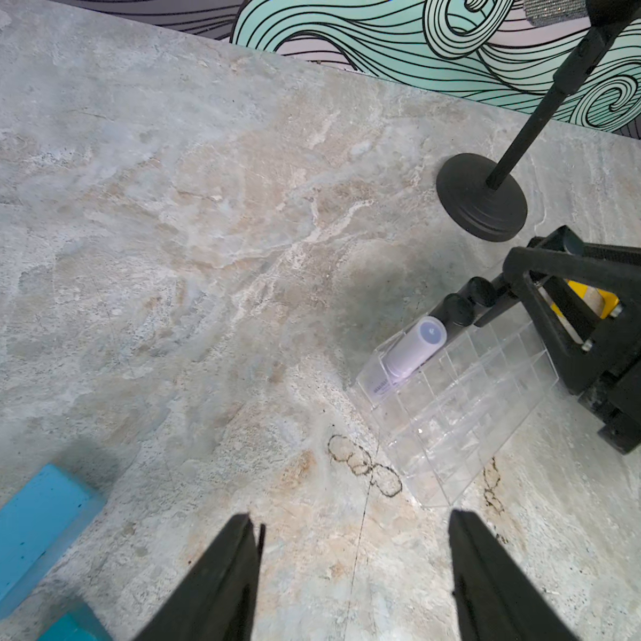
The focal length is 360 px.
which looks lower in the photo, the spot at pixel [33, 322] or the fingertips The fingertips
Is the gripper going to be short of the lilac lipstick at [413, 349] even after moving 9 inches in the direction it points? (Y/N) N
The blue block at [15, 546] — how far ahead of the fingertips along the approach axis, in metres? 0.040 metres
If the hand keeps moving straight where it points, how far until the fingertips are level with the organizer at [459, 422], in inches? 6.4 inches
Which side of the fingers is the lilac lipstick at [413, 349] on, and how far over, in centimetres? Right: 3.1 centimetres
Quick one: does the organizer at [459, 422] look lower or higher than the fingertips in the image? Higher
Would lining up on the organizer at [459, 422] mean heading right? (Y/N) Y
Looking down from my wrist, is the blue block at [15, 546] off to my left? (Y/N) Y
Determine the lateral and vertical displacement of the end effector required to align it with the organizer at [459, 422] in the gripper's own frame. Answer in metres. Right: 0.084 metres, down: 0.106 metres
